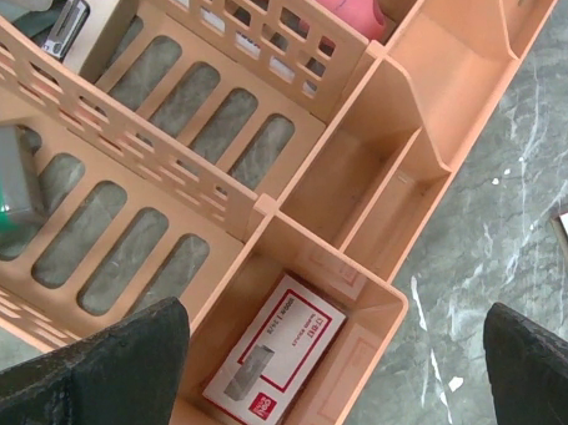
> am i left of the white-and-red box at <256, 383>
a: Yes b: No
b: No
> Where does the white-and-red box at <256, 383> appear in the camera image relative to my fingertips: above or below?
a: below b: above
a: below
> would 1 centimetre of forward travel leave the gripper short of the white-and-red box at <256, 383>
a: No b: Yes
b: Yes
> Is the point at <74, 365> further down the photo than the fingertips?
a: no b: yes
b: yes
